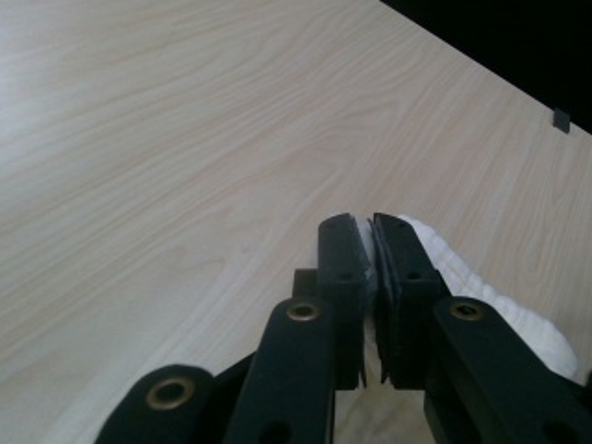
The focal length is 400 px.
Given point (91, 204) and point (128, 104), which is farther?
point (128, 104)

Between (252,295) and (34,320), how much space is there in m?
0.097

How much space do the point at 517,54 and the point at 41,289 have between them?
0.989 meters

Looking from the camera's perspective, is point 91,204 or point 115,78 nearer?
point 91,204

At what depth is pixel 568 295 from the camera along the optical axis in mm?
279

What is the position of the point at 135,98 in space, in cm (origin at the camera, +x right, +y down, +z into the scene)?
(-10.8, -8.4, 28.0)

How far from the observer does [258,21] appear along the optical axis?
1.274 feet

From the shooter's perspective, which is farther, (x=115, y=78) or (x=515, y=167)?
(x=515, y=167)

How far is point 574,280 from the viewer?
11.42 inches

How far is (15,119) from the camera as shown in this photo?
0.243 metres

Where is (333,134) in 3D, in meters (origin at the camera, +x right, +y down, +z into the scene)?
(0.030, -0.069, 0.315)

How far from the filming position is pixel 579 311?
0.272 metres

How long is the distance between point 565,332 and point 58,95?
1.199ft

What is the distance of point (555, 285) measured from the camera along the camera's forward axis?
0.281 meters

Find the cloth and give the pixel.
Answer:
[487, 293]

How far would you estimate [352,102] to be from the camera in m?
0.350

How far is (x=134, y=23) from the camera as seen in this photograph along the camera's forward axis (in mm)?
332

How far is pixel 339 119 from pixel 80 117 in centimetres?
18.5
